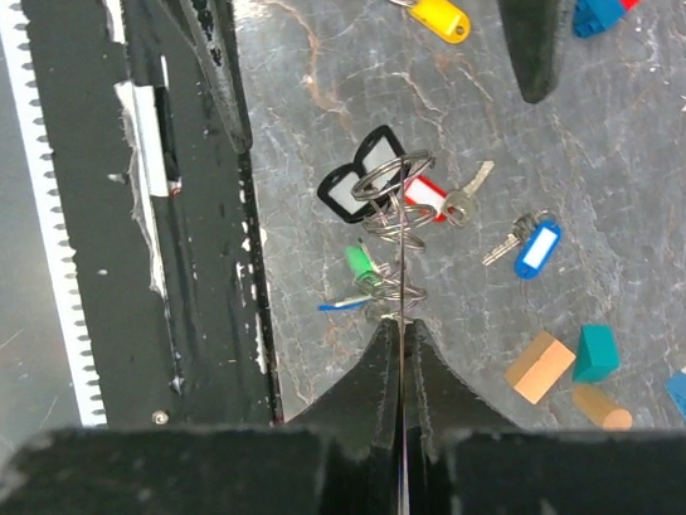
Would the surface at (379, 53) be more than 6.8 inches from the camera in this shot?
yes
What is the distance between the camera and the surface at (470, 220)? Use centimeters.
~39.2 centimeters
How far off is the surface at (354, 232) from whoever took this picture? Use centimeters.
~38.8 centimeters
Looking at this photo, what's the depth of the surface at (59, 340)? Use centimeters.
~38.5 centimeters
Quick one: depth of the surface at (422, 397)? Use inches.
~3.5 inches
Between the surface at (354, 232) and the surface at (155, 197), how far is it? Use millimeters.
~132 millimeters
